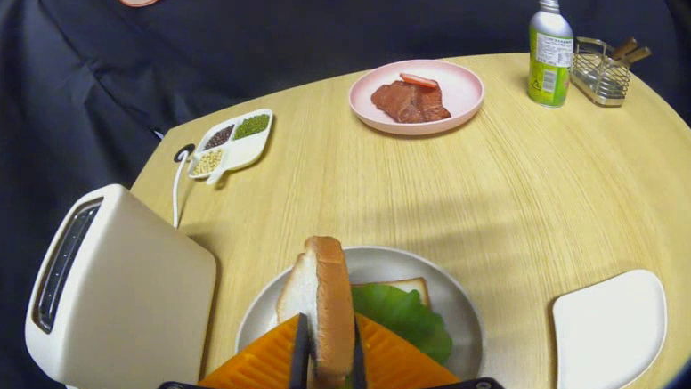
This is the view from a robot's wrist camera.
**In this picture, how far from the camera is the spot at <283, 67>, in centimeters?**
Close to 65.4 centimeters.

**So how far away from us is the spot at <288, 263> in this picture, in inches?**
11.3 inches or so.

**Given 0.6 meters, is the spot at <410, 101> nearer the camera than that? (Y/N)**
Y

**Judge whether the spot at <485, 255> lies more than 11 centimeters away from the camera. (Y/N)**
Y

